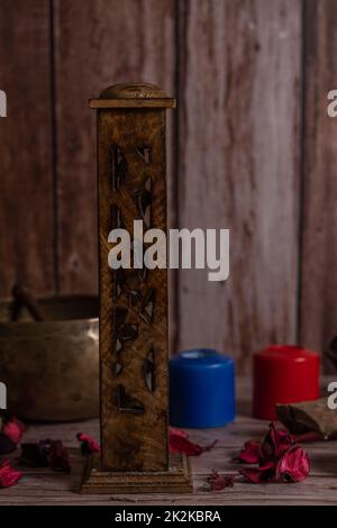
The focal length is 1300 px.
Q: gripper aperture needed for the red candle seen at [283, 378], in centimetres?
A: 5.7 centimetres
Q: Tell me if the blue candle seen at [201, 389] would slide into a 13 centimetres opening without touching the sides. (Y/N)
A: Y
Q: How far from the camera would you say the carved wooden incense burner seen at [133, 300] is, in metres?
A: 0.930 metres
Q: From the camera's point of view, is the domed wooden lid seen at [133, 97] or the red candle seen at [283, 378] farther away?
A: the red candle
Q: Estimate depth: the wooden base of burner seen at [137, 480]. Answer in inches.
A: 36.7 inches
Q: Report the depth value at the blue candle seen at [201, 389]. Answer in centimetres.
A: 109.3 centimetres
